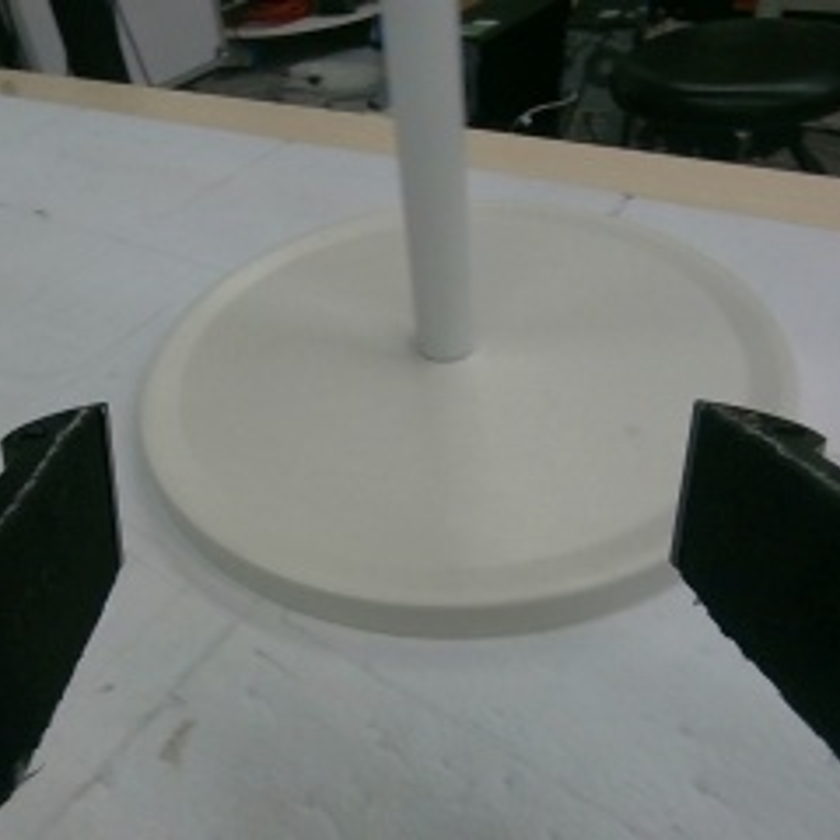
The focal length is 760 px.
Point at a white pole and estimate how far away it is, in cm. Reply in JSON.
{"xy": [425, 40], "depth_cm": 19.0}
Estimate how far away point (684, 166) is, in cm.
34.7
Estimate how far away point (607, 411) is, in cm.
21.2
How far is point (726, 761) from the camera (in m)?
0.152
